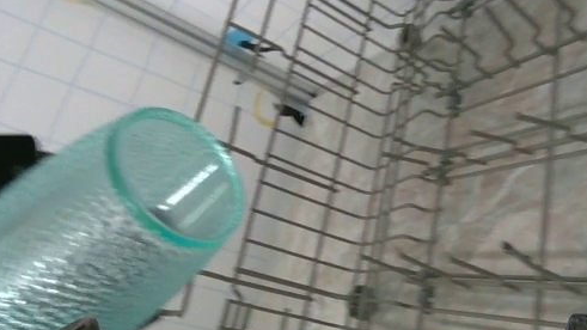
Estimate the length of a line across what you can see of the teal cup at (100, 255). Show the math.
Actual size: about 6.6 cm
Endpoints: (30, 168), (151, 319)
Apparent size = sqrt((151 - 30)^2 + (319 - 168)^2) = 193 px
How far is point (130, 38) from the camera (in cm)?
77.2
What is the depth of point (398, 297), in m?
0.470
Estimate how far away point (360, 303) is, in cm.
49.7
